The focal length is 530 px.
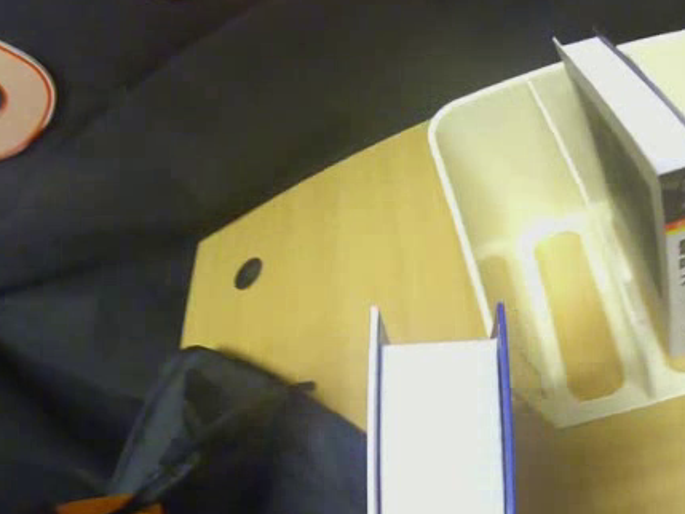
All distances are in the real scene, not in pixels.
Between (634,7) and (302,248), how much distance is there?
56.1cm

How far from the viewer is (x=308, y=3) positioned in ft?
1.622

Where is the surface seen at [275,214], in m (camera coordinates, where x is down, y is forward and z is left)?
(-0.076, 0.789, 0.104)

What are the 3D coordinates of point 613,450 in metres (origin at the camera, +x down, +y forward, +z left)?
(0.162, 0.324, -0.206)

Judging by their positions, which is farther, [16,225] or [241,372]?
[16,225]

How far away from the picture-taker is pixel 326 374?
0.566 metres

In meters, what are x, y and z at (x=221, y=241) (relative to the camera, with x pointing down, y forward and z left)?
(-0.035, 0.846, 0.203)

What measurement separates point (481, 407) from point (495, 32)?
0.561 meters

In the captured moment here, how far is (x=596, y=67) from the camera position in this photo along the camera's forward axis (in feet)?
0.806

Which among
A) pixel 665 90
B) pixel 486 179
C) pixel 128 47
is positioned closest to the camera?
pixel 665 90

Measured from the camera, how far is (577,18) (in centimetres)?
50.1

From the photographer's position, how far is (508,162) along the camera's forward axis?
407 mm

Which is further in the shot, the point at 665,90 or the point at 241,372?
the point at 241,372

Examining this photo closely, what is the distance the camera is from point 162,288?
0.962m

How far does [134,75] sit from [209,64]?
9.3 cm

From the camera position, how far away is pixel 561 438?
0.356 metres

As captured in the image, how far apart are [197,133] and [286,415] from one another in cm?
43.2

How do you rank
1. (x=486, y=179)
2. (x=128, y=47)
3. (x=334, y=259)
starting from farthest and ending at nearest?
(x=334, y=259)
(x=128, y=47)
(x=486, y=179)

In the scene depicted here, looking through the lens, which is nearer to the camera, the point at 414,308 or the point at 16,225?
the point at 414,308

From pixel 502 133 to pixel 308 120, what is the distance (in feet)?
1.119

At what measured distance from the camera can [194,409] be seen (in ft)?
1.835

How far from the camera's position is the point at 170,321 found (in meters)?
0.991

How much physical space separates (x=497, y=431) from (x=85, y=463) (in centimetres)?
88.8
